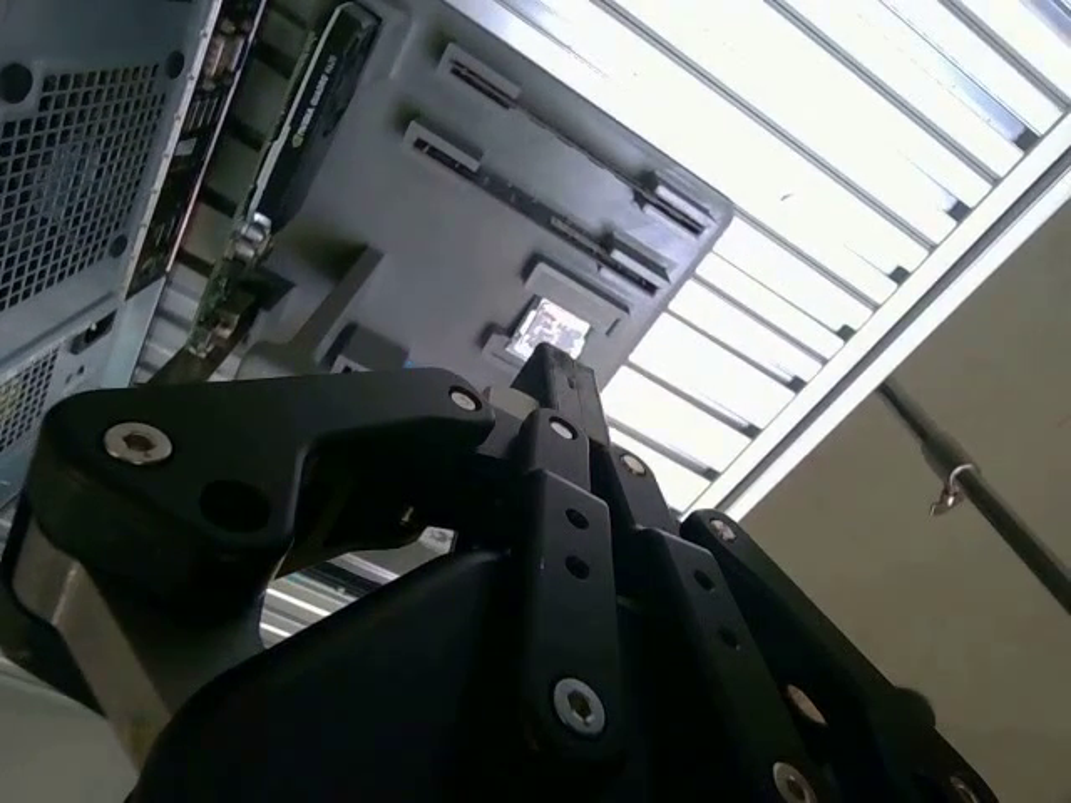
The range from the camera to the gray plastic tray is 30.4 centimeters.
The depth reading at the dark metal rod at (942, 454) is 53.6 centimeters.
